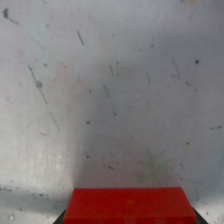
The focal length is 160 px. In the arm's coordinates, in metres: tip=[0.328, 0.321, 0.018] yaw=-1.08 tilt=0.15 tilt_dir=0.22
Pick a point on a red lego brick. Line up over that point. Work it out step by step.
Red lego brick: pixel (129, 207)
Where the gripper would land: (126, 214)
Offset right in the picture ~ 0.001 m
Offset up in the picture ~ 0.017 m
Picture right, in the arm's axes = (cos(yaw), sin(yaw)) = (cos(-1.08), sin(-1.08)) = (0.471, -0.882)
Picture up, in the arm's axes = (-sin(yaw), cos(yaw)) = (0.882, 0.471)
Move = offset right * picture right + offset up * picture up = 0.001 * (0.471, -0.882) + 0.017 * (0.882, 0.471) = (0.015, 0.007) m
Target = tip + move = (0.328, 0.321) + (0.015, 0.007) = (0.343, 0.328) m
Distance to move = sqrt(0.015**2 + 0.007**2) = 0.017 m
Lined up before moving (within 0.02 m)? 0.017 < 0.02, so yes
